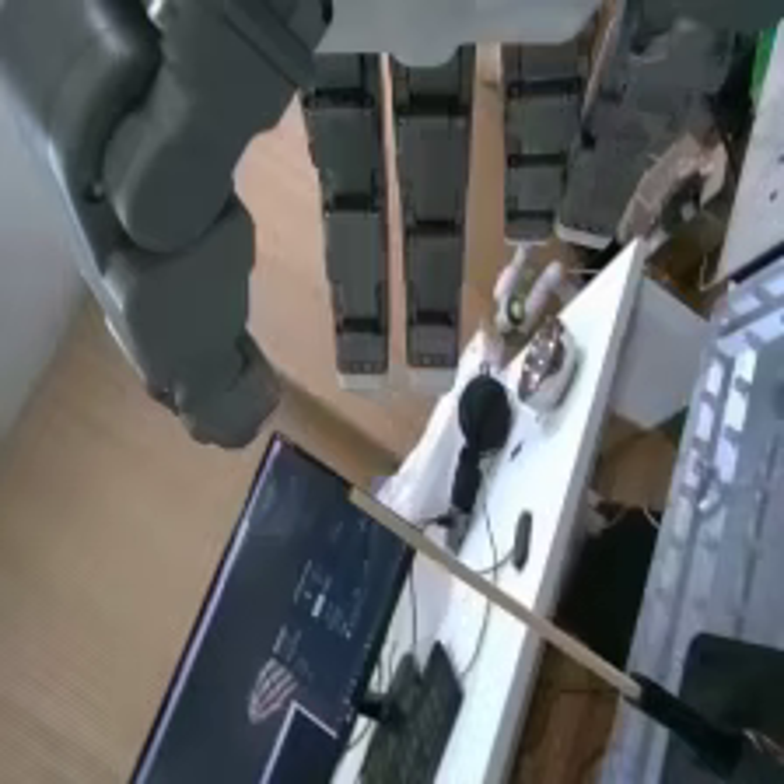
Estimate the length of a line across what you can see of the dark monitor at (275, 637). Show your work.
Physical size ≈ 32.4 cm
Opposite edges: (205, 608), (370, 677)
Apparent size = √((370 - 205)² + (677 - 608)²) = 179 px
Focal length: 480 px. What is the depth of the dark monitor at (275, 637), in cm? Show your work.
Depth = focal length × physical size / apparent size = 480 × 32.4 / 179 = 86.9 cm
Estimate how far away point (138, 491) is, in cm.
253.9
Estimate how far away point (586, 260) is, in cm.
305.2
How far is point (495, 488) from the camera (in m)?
0.885
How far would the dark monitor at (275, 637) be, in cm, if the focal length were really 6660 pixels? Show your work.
Depth = focal length × physical size / apparent size = 6660 × 32.4 / 179 = 1205.5 cm
